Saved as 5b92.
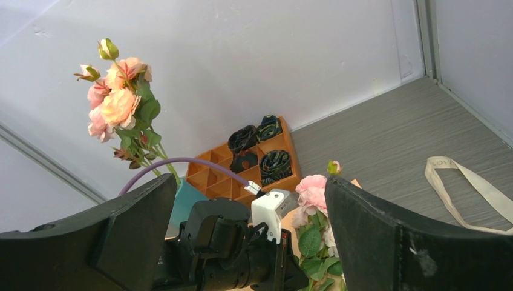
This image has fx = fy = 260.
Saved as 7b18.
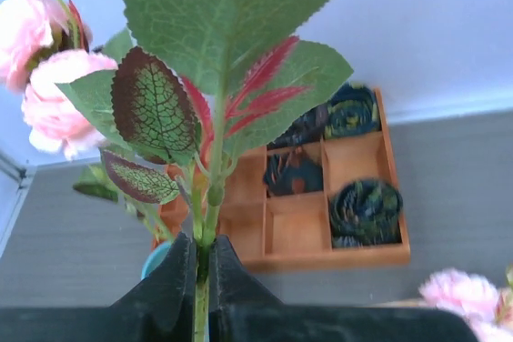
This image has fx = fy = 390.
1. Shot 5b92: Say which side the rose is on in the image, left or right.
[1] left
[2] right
1
